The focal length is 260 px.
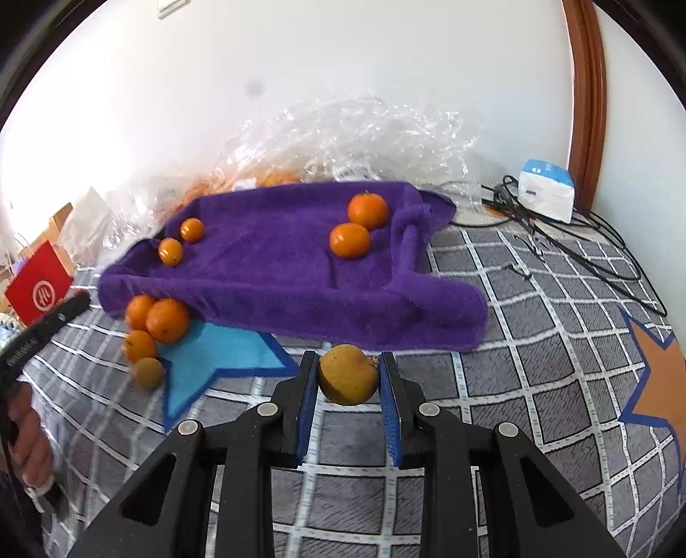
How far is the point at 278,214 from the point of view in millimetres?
332

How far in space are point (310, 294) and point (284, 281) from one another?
0.232ft

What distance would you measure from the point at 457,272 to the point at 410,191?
11.8cm

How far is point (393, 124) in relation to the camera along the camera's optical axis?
0.329m

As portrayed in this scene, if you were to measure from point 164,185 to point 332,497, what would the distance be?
51.8 centimetres

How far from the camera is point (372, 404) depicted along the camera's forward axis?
0.141 m

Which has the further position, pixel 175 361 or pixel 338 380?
pixel 175 361

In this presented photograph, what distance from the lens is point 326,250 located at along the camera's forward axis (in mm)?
251

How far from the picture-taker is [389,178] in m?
0.336

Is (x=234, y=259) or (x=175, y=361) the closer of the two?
(x=175, y=361)

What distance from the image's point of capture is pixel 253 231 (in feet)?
0.987

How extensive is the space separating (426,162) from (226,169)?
1.105ft

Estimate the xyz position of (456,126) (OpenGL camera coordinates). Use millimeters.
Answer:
(147, 225, -287)

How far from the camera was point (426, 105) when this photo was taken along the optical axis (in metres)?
0.357

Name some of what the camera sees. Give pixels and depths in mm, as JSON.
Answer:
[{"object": "blue star", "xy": [222, 356], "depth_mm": 177}, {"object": "yellow fruit", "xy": [348, 374], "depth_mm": 104}]

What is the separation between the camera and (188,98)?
1.166ft

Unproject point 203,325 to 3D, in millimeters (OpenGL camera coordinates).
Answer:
(-124, -28, -201)

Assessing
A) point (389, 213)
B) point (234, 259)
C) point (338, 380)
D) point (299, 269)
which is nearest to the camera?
point (338, 380)
